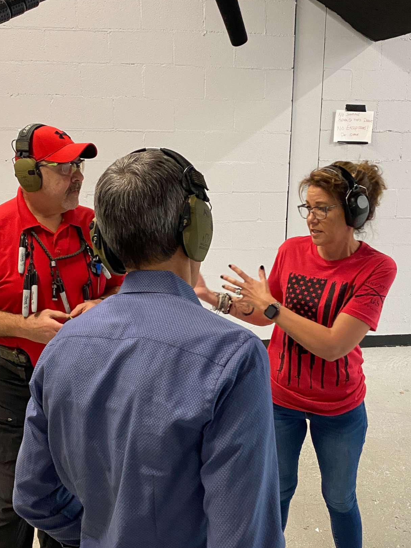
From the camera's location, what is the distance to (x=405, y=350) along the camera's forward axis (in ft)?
13.3

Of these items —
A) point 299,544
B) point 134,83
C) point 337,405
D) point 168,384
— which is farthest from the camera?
point 134,83

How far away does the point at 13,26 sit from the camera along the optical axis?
3.45 m

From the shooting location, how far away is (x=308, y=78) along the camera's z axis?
3.70 metres

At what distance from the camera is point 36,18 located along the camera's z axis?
344 centimetres

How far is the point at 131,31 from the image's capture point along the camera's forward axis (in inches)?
139

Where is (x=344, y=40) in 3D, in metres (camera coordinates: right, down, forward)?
(0.90, -1.51, 3.67)

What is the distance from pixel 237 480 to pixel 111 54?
3276mm

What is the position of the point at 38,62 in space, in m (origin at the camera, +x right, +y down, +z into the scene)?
(-1.00, -1.27, 3.51)

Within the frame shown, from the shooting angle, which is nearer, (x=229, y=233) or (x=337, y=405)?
(x=337, y=405)

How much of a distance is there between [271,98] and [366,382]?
1987mm

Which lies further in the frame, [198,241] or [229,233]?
[229,233]

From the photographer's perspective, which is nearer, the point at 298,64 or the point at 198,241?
the point at 198,241

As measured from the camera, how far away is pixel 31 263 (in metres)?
1.66

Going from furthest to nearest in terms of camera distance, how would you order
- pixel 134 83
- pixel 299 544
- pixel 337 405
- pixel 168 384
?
pixel 134 83, pixel 299 544, pixel 337 405, pixel 168 384

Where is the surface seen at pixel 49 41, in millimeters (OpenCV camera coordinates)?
(-928, -1387, 3496)

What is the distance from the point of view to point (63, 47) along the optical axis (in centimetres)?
351

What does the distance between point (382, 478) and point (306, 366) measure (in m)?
1.25

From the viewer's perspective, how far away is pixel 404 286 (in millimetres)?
4039

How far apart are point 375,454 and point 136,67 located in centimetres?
268

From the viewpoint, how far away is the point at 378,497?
7.98ft

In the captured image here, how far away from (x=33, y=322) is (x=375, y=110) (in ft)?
9.83

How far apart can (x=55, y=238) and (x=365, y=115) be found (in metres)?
2.72
